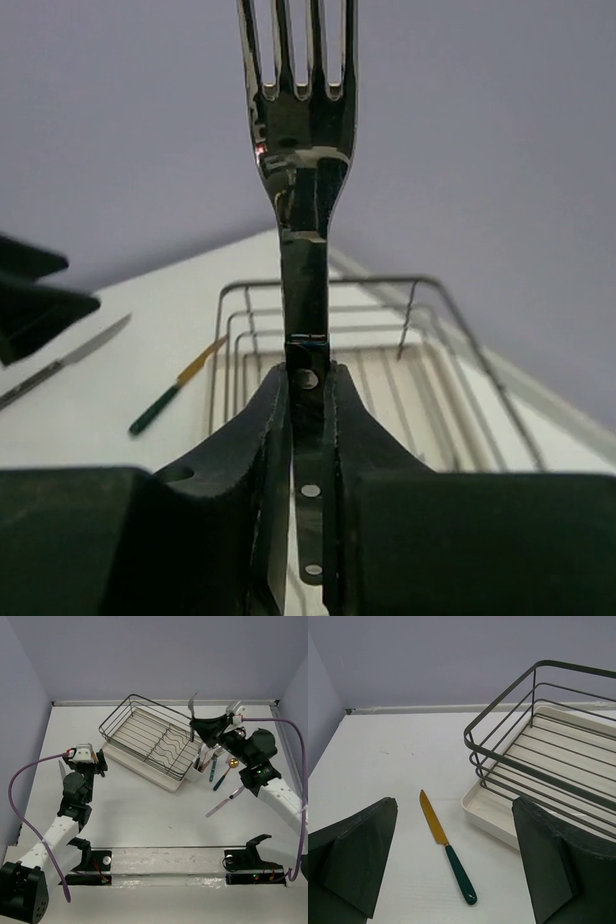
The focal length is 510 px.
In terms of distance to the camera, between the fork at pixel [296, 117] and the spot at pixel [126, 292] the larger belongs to the spot at pixel [126, 292].
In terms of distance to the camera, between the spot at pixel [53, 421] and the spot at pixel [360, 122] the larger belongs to the spot at pixel [360, 122].
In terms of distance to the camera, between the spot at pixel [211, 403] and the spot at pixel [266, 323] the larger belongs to the spot at pixel [266, 323].
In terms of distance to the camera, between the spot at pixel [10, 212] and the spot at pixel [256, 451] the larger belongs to the spot at pixel [10, 212].
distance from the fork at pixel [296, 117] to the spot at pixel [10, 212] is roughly 69.9 cm
